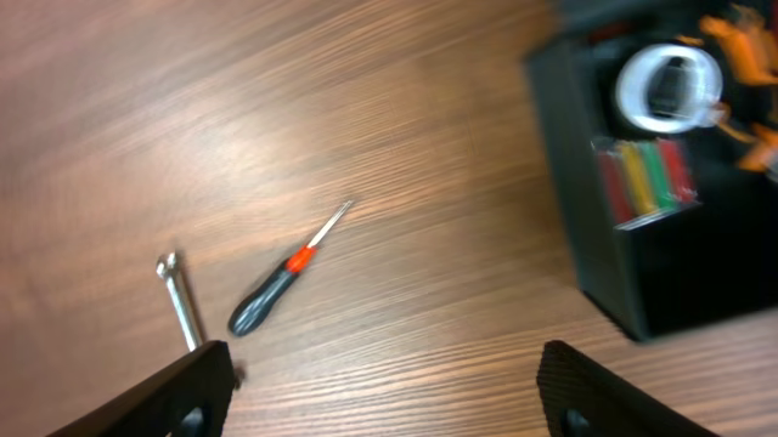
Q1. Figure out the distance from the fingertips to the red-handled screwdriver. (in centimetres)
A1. 24.2 centimetres.

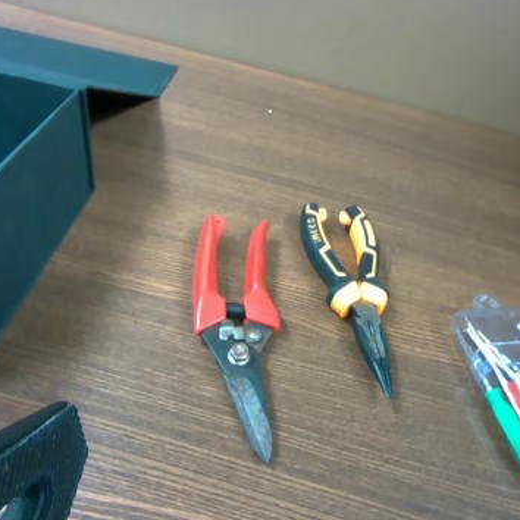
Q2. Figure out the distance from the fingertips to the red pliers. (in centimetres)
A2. 18.8 centimetres.

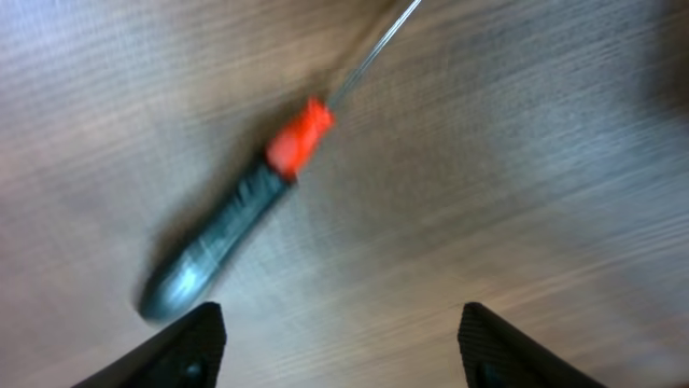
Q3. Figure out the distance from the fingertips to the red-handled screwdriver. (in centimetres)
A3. 6.4 centimetres.

